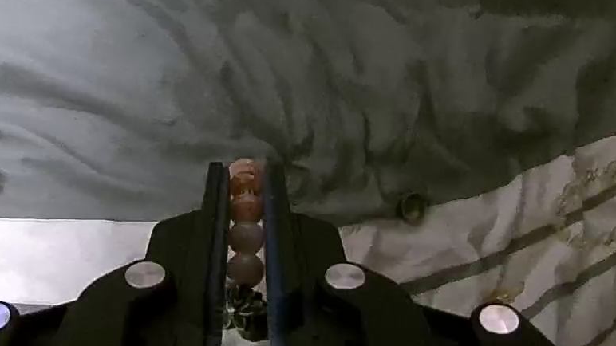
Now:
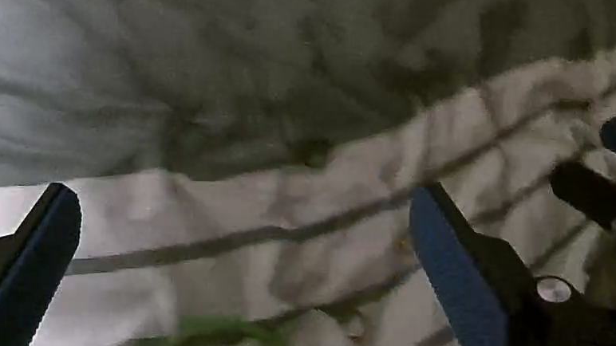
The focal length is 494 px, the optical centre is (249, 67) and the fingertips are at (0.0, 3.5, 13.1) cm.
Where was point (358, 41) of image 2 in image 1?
[463, 93]
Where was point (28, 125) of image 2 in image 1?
[114, 152]
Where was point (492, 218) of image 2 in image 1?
[566, 291]
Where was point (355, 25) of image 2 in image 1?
[461, 74]
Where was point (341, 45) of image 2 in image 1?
[447, 95]
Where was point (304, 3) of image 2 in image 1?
[412, 45]
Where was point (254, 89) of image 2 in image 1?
[358, 135]
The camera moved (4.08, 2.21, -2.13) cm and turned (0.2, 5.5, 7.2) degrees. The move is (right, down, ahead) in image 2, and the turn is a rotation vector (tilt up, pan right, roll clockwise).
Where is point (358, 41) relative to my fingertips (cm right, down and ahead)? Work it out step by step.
Match in image 1: (463, 93)
Lens distortion: too large to triangulate
Depth by eye ≈ 36.6 cm
Right of the camera = (x − centre x) × depth / focal length = (358 − 249) × 36.6 / 494 = 8.1 cm
Down from the camera = (y − centre y) × depth / focal length = (41 − 67) × 36.6 / 494 = -1.9 cm
From the fingertips = (right, down, depth) − fingertips = (8.1, -1.9, 36.6) − (0.0, 3.5, 13.1) = (8.1, -5.4, 23.5) cm
Between the fingers? no
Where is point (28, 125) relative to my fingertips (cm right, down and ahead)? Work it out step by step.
Match in image 1: (114, 152)
Lens distortion: significant, but it mostly cancels in the depth
Corrected for the turn = (114, 152) rotated by (-0.2, -5.5, -7.2) degrees = (74, 176)
Disparity in y = 176 − 125 = 51 px
Pixels from centre = 176 − 67 = 109 px
Depth = (focal length × move down − pixels from centre × move ahead) / disparity = (494 × 2.21 − 109 × (-2.13)) / 51 = (1091.74 − (-232.17)) / 51 = 1323.91 / 51 = 26.0 cm
Right of the camera ≈ -12.6 cm
Down from the camera ≈ 3.3 cm
From the fingertips = (right, down, depth) − fingertips = (-12.6, 3.3, 26.0) − (0.0, 3.5, 13.1) = (-12.6, -0.2, 12.9) cm
Between the fingers? no
